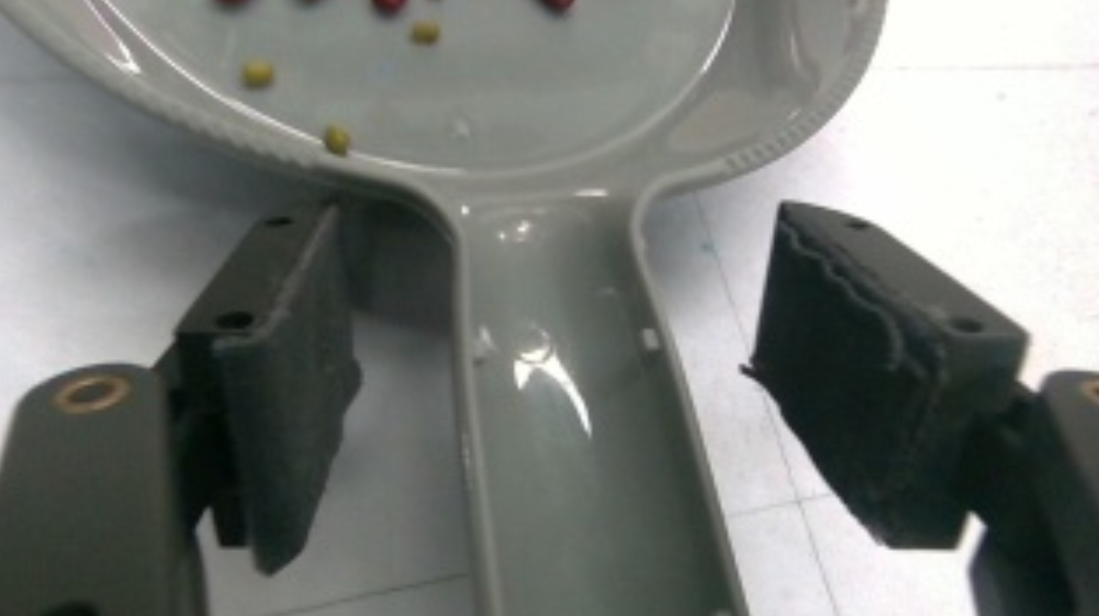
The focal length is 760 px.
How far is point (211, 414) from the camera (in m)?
0.072
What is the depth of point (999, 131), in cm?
18.2
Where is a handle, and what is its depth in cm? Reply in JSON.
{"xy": [610, 596], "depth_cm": 8.1}
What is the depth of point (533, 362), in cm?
9.3
